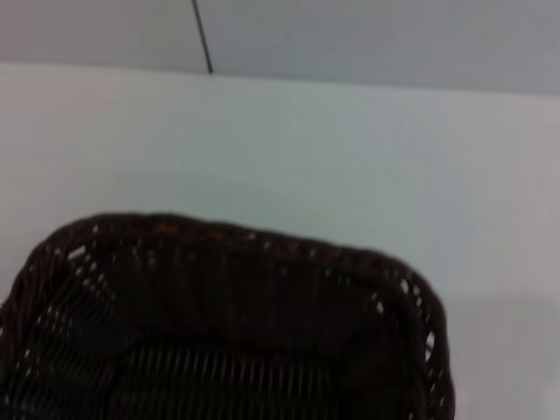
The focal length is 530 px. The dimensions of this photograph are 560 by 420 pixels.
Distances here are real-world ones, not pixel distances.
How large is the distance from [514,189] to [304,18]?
9.37 inches

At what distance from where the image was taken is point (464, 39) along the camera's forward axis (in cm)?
48.6

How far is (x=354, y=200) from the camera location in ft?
1.49

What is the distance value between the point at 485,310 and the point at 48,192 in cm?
37.1

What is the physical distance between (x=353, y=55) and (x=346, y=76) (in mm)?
29

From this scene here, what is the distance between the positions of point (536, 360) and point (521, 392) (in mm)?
28

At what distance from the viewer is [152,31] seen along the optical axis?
19.83 inches

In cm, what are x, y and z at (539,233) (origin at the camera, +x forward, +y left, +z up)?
(44.0, -20.8, -1.8)

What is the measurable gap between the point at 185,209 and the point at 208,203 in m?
0.02

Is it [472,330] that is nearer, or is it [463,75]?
[472,330]

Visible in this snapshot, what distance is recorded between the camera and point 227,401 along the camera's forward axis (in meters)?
0.37

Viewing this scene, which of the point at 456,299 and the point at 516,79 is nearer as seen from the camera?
the point at 456,299

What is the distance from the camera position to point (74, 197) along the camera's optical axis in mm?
459

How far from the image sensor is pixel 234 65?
1.778 feet

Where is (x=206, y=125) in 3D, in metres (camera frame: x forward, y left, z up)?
(0.507, 0.076, 0.082)

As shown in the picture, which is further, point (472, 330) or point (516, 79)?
point (516, 79)

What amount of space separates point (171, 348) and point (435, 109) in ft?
1.08

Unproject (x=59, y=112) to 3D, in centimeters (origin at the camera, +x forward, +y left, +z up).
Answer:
(51.7, 21.8, 9.6)

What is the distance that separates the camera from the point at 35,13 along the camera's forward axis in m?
0.49

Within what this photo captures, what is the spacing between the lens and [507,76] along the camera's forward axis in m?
0.52

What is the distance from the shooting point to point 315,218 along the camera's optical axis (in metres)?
0.45
